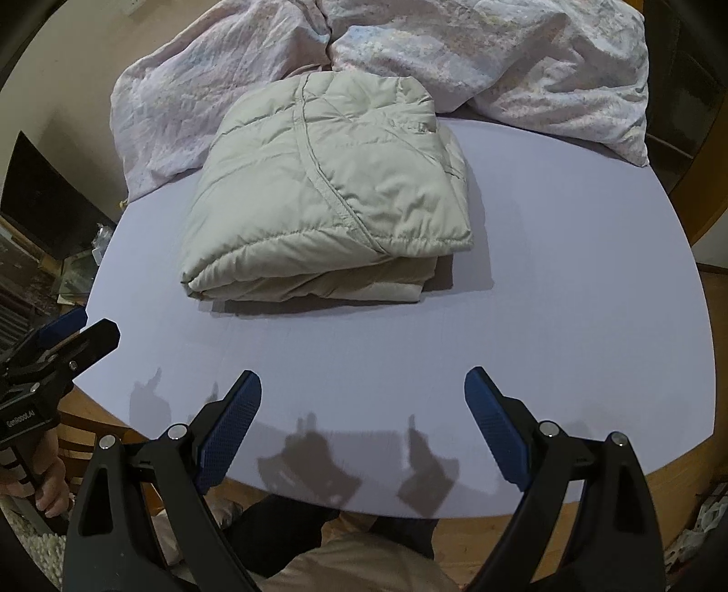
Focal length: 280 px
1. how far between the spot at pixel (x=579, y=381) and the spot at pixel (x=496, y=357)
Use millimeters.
Approximately 102 millimeters
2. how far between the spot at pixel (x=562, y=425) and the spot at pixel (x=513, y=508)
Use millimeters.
Approximately 95 millimeters
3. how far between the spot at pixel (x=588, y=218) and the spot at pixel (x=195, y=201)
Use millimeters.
Approximately 495 millimeters
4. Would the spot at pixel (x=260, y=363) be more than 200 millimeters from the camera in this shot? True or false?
True
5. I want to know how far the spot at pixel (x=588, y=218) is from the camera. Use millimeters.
Approximately 275 millimeters
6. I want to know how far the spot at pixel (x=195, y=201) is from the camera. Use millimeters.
Approximately 270 millimeters
